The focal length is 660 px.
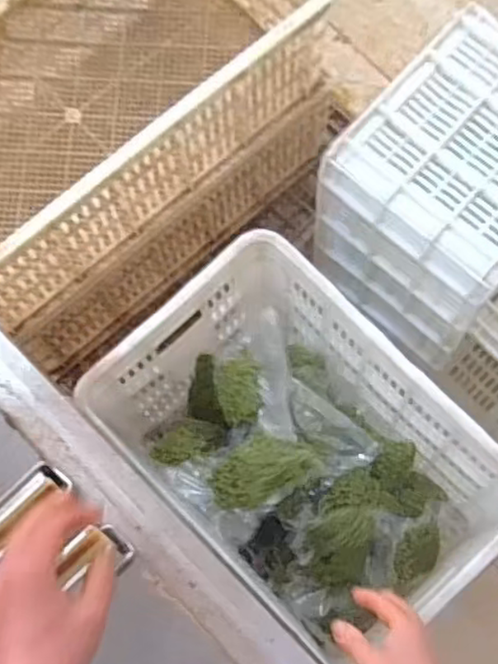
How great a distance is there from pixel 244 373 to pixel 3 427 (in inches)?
14.59

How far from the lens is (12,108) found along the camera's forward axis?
112.6cm

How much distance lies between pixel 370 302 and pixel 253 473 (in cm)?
47.6

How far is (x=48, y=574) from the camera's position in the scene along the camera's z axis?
0.401 m

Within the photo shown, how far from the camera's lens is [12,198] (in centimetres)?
106.3

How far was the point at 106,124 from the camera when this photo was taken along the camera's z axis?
3.573 feet

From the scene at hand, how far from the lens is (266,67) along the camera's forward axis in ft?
3.237

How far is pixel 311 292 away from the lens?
936 mm

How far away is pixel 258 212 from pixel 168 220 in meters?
0.212

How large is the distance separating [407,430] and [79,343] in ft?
1.766

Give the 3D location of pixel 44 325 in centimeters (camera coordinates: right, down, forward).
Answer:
(-29.6, 0.7, 100.6)

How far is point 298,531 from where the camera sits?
2.867 ft

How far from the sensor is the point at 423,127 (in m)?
1.030

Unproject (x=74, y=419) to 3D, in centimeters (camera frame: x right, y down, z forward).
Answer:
(-16.0, 8.7, 61.3)

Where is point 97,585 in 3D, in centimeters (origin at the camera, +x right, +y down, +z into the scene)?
(-10.2, 17.1, 41.7)

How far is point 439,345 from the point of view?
1127 mm

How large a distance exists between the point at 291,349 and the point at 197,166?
28.7 centimetres

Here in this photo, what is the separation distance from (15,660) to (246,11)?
3.330 ft
